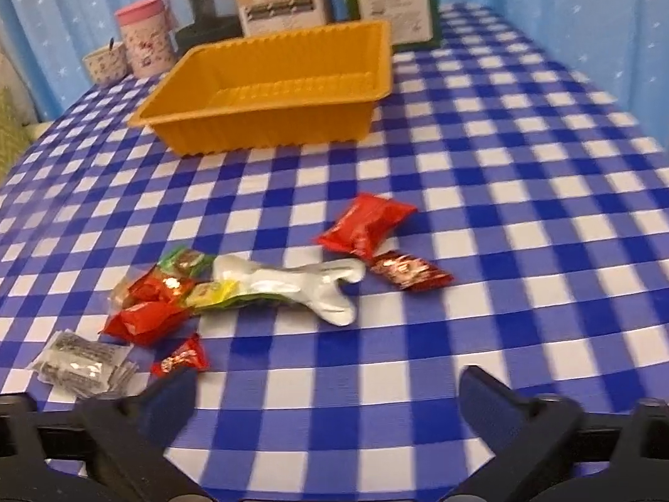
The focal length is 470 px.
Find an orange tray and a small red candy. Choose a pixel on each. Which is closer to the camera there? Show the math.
Orange tray: pixel (305, 86), depth: about 56.0 cm
Small red candy: pixel (368, 222), depth: about 32.2 cm
Comparison: 32.2 < 56.0
Answer: small red candy
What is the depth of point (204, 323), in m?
0.315
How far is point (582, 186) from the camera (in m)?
0.349
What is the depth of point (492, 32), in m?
0.635
